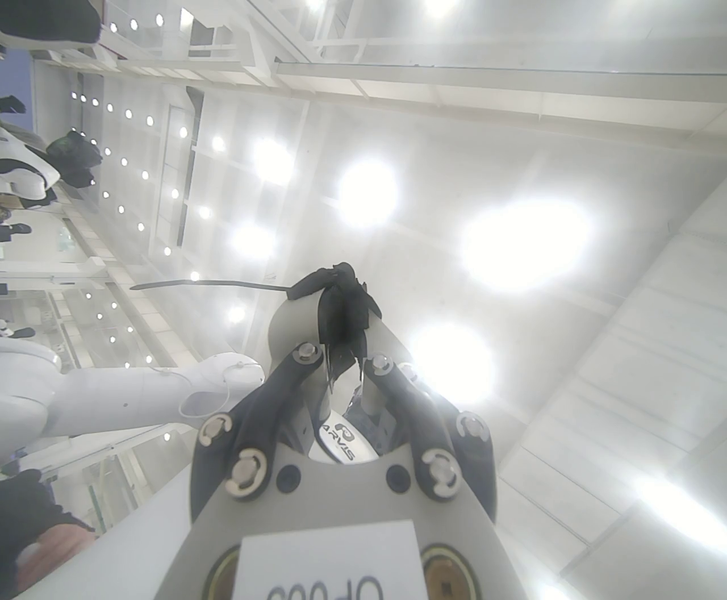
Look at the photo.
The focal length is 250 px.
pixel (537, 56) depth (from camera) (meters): 3.45
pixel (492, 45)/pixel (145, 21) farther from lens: pixel (145, 21)
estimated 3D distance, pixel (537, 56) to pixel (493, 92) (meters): 0.59
